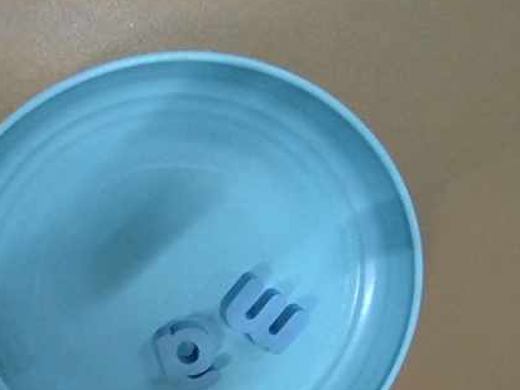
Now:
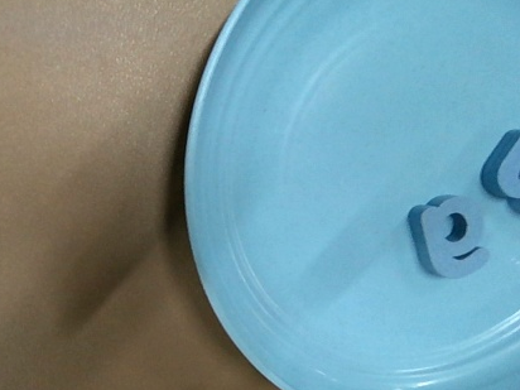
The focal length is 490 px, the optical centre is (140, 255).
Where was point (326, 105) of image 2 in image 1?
[77, 237]
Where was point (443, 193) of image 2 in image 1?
[186, 319]
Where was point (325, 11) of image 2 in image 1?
[73, 160]
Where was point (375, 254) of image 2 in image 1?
[122, 364]
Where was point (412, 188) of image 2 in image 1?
[156, 313]
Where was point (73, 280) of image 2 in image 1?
out of view
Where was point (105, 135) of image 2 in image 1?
out of view
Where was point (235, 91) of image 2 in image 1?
out of view
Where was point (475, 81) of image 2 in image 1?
[215, 229]
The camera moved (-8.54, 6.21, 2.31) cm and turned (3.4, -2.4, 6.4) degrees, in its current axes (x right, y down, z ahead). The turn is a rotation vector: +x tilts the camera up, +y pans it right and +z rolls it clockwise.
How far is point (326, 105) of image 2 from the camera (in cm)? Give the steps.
Match in image 1: (77, 237)
Lens distortion: small
Corrected for the turn = (77, 237) rotated by (-3.4, 2.4, -6.4) degrees = (98, 272)
Disparity in x = 98 - 326 = -228 px
Pixels from centre = 98 - 140 = -42 px
Depth = (focal length * move right - pixels from centre * move ahead) / disparity = (490 * (-8.54) - (-42) * 2.31) / (-228) = (-4184.6 - (-97.02)) / (-228) = -4087.58 / (-228) = 17.9 cm
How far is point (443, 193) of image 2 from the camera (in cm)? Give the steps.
Match in image 1: (186, 319)
Lens distortion: small
Corrected for the turn = (186, 319) rotated by (-3.4, 2.4, -6.4) degrees = (216, 342)
Disparity in x = 216 - 443 = -227 px
Pixels from centre = 216 - 140 = 76 px
Depth = (focal length * move right - pixels from centre * move ahead) / disparity = (490 * (-8.54) - 76 * 2.31) / (-227) = (-4184.6 - 175.56) / (-227) = -4360.16 / (-227) = 19.2 cm
